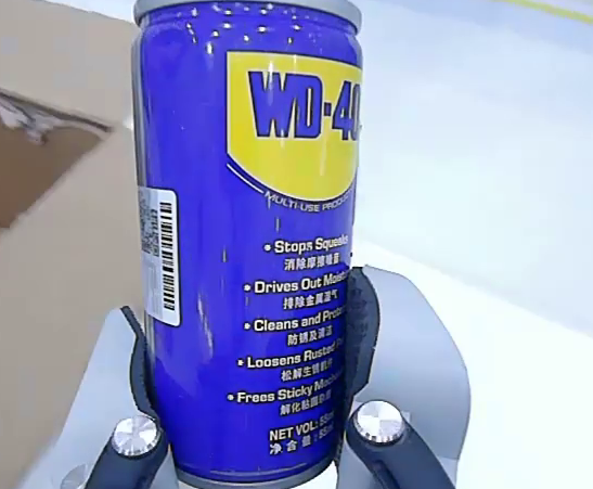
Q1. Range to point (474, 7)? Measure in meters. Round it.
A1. 2.52m

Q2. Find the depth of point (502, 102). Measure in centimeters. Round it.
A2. 197cm

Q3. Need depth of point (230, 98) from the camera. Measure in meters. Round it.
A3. 0.11m

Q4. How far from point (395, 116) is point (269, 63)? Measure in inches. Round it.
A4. 73in

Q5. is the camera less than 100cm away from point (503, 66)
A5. No

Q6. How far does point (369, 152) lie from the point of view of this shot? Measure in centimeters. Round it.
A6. 173cm

